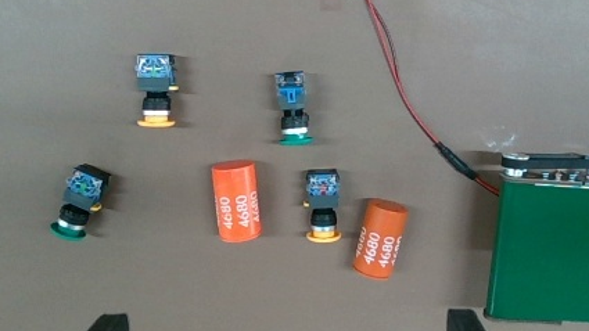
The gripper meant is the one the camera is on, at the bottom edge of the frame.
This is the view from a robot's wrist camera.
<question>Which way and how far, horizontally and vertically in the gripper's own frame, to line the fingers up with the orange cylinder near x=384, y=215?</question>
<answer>7.3 centimeters to the right, then 7.6 centimeters down</answer>
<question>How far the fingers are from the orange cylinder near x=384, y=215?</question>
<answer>42.4 centimeters</answer>
